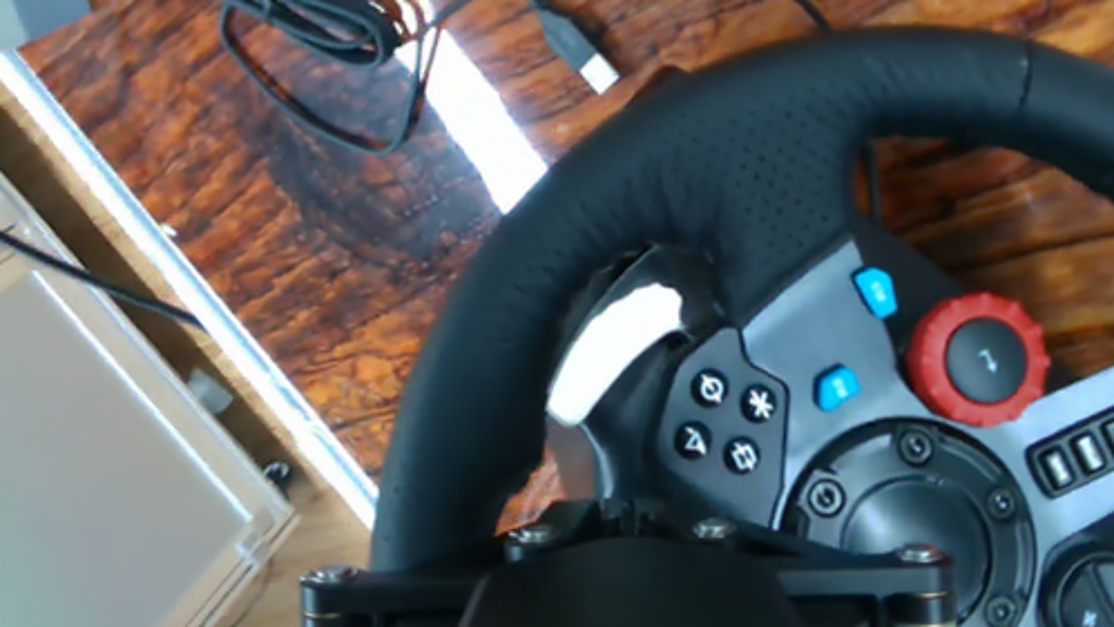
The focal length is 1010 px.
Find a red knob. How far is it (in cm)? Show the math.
Location: (978, 362)
Edges: (911, 340), (1042, 376)
Size in the image = sqrt((1042 - 911)^2 + (376 - 340)^2) = 136 px
True size: about 3.5 cm
Distance = focal length * true size / size in the image = 1010 * 3.5 / 136 = 26.0 cm
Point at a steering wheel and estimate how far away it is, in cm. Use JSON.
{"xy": [711, 172], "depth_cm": 25.3}
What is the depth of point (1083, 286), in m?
0.392
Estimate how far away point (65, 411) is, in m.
1.881
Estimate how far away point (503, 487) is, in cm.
24.8
